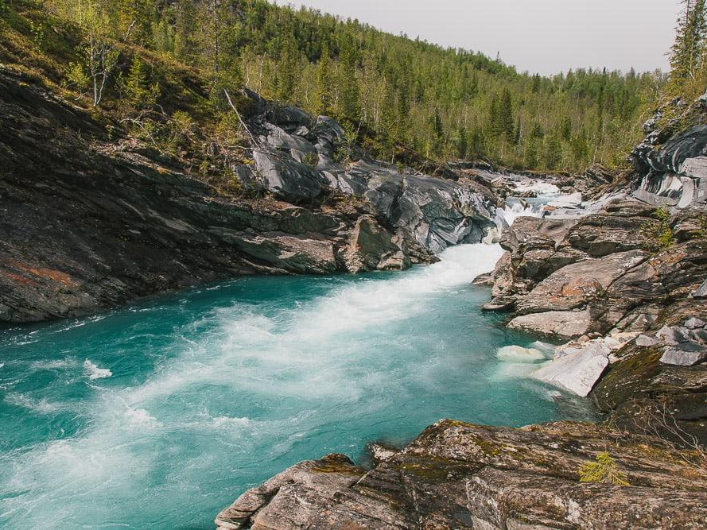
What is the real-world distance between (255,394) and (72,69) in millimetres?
26406

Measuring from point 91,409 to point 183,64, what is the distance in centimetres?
3713

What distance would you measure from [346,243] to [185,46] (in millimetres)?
39311

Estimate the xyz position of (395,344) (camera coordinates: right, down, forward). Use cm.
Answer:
(205, 384, 2067)

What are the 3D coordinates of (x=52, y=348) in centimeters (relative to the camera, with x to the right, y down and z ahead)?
(-1385, 384, 1993)

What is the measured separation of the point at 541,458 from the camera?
7.39 m

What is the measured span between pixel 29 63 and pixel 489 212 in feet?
136

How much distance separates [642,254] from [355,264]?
19.8 meters

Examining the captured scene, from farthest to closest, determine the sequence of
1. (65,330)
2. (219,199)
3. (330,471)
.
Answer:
1. (219,199)
2. (65,330)
3. (330,471)

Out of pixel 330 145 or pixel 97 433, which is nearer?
pixel 97 433

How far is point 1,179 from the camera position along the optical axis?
23.0m

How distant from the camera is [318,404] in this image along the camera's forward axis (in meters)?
15.2

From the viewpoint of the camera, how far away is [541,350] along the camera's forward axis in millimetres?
18976

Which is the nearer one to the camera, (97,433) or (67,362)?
(97,433)

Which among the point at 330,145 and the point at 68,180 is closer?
the point at 68,180

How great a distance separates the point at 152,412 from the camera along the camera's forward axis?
1466 centimetres

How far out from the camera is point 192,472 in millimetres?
11596

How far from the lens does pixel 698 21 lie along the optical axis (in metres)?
57.6

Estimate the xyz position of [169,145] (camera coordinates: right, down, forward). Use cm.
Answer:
(-1324, -867, 3114)

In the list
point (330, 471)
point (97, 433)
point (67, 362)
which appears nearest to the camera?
point (330, 471)

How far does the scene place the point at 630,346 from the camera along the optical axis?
15517 mm

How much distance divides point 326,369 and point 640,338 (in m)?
12.0

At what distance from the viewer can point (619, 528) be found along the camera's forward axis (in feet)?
14.6
